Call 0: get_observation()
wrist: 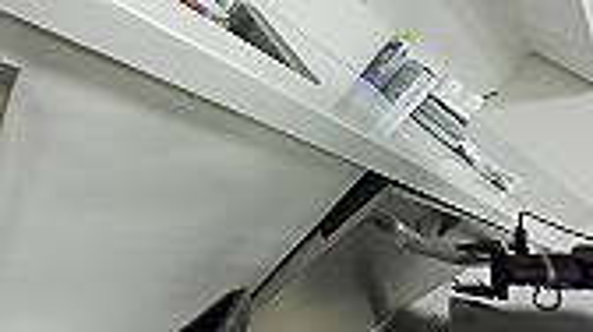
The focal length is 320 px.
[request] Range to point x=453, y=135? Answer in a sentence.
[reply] I'd estimate 43.4 in.
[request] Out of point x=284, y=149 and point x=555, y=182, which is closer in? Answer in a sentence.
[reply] Point x=284, y=149 is nearer the lens.
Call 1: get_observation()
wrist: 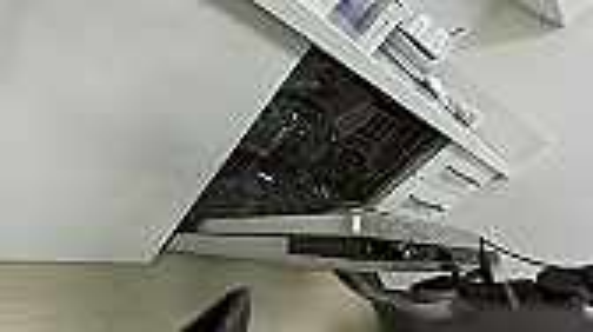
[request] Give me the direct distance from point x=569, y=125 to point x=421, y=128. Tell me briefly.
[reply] roughly 24.4 in
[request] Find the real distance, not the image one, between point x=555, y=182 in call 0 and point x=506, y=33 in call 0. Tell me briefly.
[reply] Looks like 23.4 in.
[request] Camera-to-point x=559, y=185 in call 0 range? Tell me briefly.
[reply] Close to 45.0 in.
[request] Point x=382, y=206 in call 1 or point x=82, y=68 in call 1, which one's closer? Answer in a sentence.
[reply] The closer one is point x=82, y=68 in call 1.
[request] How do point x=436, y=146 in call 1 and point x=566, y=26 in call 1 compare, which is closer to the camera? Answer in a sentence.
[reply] Point x=436, y=146 in call 1 sits closer.
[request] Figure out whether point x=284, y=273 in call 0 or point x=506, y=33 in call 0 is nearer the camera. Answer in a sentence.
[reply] I'd say point x=284, y=273 in call 0.
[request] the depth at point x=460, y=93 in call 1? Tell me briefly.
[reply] 56.0 in, roughly.
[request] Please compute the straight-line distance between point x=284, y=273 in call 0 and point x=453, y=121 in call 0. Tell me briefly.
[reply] About 32.5 in apart.
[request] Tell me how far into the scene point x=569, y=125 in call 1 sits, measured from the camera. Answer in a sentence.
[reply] It's 44.3 in away.
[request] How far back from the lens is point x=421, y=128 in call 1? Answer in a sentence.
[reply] That's 37.2 in.
